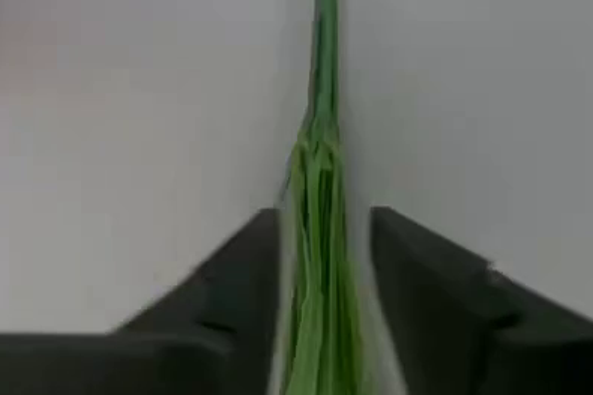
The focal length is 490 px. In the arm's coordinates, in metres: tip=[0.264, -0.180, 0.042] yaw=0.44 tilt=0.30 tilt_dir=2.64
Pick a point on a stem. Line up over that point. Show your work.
Stem: at (317, 230)
Where the gripper would land: (335, 198)
Gap right in the picture ≈ -0.005 m
Gap up in the picture ≈ -0.010 m
Picture right, in the arm's axes = (cos(yaw), sin(yaw)) = (cos(0.44), sin(0.44)) = (0.905, 0.426)
Picture up, in the arm's axes = (-sin(yaw), cos(yaw)) = (-0.426, 0.905)
Move = gap right × picture right + gap up × picture up = -0.005 × (0.905, 0.426) + (-0.010) × (-0.426, 0.905) = (0.000, -0.011) m
Target = tip + move = (0.264, -0.180) + (0.000, -0.011) = (0.264, -0.191) m
Length of the move = √(0.000² + (-0.011)²) = 0.011 m
Lined up before moving (within 0.02 m)? 0.011 < 0.02, so yes
